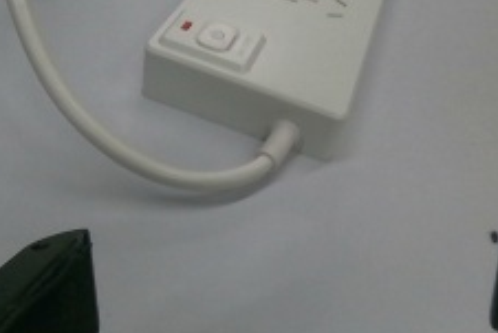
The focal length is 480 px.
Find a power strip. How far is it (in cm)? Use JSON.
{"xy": [256, 51], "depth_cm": 19.6}
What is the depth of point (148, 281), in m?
0.157
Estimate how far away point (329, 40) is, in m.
0.213
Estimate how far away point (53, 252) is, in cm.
8.2
